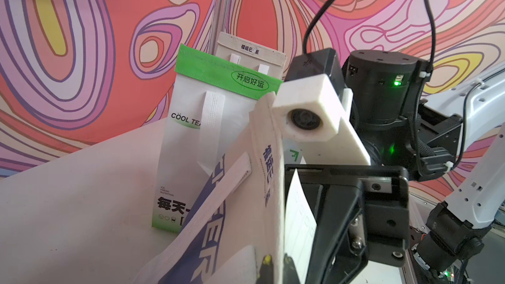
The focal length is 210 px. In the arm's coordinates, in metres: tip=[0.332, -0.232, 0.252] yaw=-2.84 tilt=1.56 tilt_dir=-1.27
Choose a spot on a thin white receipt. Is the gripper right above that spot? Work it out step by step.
Thin white receipt: pixel (298, 221)
Going straight down, the gripper lands at: (274, 268)
Error right in the image ~ 0.012 m
Error up in the image ~ 0.026 m
Image right, in the arm's axes = (cos(yaw), sin(yaw)) = (cos(-2.84), sin(-2.84)) = (-0.955, -0.297)
Image up, in the arm's axes = (-sin(yaw), cos(yaw)) = (0.297, -0.955)
Move = error right * image right + error up * image up = 0.012 * (-0.955, -0.297) + 0.026 * (0.297, -0.955) = (-0.004, -0.028) m
Goal = tip + move = (0.332, -0.232) + (-0.004, -0.028) = (0.328, -0.260) m
Distance to move = sqrt((-0.004)**2 + (-0.028)**2) = 0.028 m
Lined up (within 0.02 m)? 0.028 >= 0.02, so no
